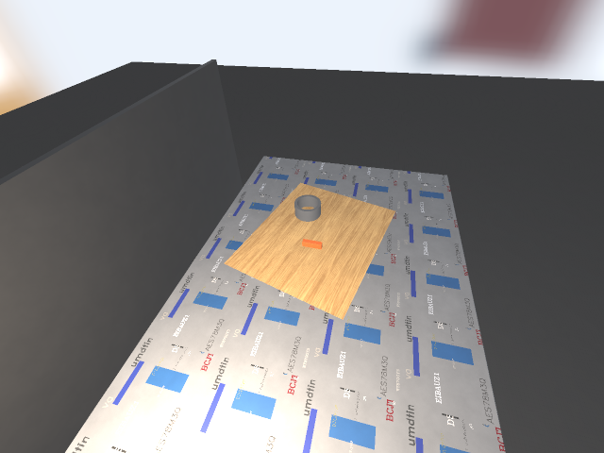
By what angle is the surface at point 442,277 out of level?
0°
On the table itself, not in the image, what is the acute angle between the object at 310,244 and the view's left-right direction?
15°
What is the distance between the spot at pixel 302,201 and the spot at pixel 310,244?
21.0 centimeters
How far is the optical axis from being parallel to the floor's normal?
47°
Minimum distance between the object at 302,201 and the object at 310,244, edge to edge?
10.6 centimeters
